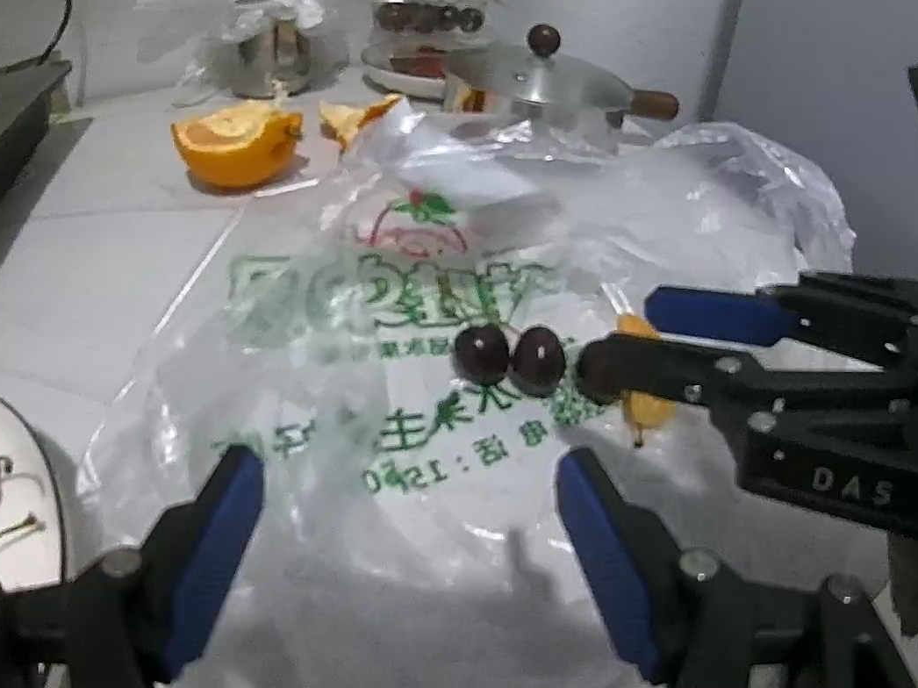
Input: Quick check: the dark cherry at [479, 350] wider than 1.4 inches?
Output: no
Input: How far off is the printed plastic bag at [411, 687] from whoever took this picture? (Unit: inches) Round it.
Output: 6
